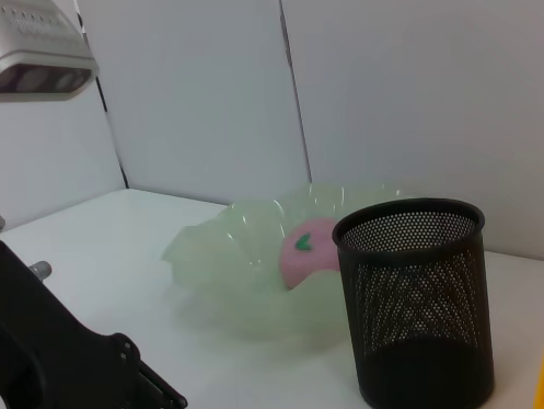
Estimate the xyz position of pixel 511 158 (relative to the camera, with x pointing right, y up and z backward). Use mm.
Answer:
(183, 35, -516)

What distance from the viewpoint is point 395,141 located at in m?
0.59

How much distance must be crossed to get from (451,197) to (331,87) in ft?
0.49

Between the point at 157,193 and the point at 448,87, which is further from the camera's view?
the point at 157,193

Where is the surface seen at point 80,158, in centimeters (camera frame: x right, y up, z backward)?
(-27.0, 6.5, -93.7)

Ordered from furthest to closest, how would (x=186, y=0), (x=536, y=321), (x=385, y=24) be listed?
(x=186, y=0) → (x=385, y=24) → (x=536, y=321)

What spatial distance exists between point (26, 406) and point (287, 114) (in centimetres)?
44.2

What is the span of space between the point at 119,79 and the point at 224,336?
492 millimetres

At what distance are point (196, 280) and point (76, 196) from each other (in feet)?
1.51

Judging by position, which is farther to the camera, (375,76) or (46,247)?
(46,247)

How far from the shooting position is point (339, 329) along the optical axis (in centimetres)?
47.8

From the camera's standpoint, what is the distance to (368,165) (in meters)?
0.62

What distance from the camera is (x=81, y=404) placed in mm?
292

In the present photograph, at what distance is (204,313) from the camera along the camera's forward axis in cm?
55.1

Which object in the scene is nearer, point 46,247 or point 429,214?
point 429,214

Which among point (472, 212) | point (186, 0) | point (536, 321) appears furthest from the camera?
point (186, 0)

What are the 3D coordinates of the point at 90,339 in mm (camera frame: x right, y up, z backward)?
(-87, -64, -314)

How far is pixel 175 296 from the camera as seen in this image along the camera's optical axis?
23.39 inches

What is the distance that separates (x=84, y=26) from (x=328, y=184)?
1.527ft

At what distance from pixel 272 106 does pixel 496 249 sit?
0.27 meters

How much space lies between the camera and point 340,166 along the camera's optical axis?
0.65 metres

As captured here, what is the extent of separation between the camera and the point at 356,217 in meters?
0.41

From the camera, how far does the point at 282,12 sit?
2.069 ft
